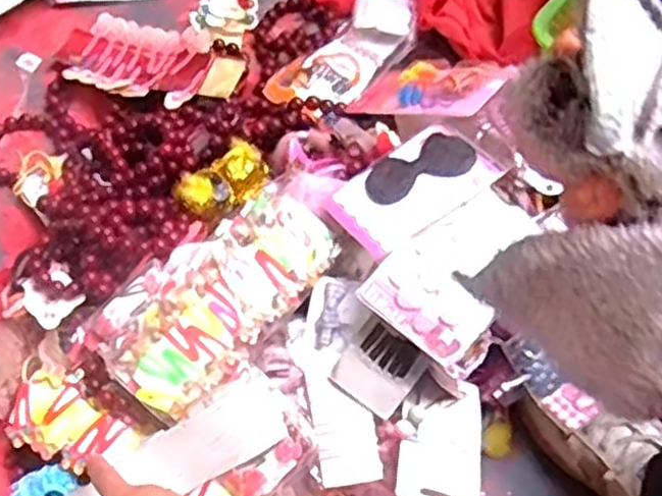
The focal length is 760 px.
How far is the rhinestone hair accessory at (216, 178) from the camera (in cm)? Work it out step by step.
Opposite edges: (184, 207), (262, 153)
Actual span: about 8.7 cm
Apparent span = sqrt((262 - 184)^2 + (207 - 153)^2) = 95 px
Depth = focal length * actual span / apparent span = 760 * 8.7 / 95 = 69.6 cm
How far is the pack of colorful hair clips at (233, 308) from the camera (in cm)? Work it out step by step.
Opposite edges: (303, 203), (131, 394)
Actual span: about 22.3 cm
Apparent span = sqrt((303 - 131)^2 + (394 - 203)^2) = 257 px
Depth = focal length * actual span / apparent span = 760 * 22.3 / 257 = 65.9 cm
